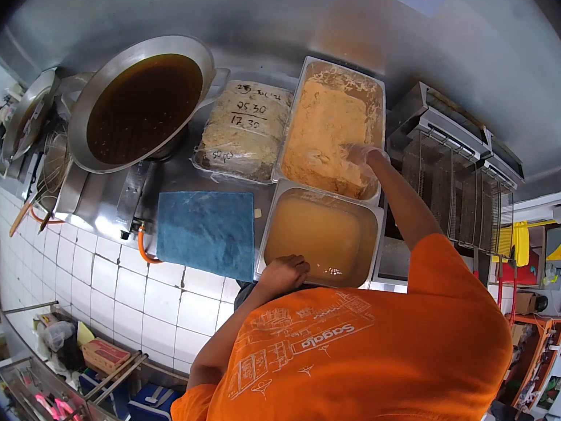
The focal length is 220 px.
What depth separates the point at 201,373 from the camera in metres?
0.341

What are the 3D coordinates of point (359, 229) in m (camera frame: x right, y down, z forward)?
(0.251, 0.061, 0.680)

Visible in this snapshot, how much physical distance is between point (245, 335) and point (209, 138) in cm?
58.9

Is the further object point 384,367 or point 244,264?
point 244,264

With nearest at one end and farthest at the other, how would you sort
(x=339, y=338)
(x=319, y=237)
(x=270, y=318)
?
(x=339, y=338)
(x=270, y=318)
(x=319, y=237)

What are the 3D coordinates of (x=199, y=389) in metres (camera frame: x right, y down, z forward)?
(-0.152, 0.326, 0.289)

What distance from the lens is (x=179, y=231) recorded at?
2.273 feet

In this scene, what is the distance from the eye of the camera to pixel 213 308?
56.98 inches

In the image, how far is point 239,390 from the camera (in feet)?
0.706

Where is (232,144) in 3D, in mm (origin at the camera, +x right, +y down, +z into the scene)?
(-154, -212, 683)

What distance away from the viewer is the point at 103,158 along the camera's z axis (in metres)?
0.498

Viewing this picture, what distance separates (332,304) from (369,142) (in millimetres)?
620

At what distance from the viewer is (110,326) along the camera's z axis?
1.301 meters

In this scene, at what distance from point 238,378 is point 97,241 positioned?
1.915 metres

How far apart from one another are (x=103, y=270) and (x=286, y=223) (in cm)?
174.2

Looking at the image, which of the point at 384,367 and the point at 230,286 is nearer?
the point at 384,367

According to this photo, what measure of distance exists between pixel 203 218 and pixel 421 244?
2.056 ft

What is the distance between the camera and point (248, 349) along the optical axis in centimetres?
30.3

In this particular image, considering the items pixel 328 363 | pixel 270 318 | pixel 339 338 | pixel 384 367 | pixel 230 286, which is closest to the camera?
pixel 384 367

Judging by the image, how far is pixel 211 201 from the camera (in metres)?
0.724

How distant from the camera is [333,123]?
804 millimetres

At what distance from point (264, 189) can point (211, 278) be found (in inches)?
39.48

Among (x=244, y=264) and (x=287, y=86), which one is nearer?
(x=244, y=264)
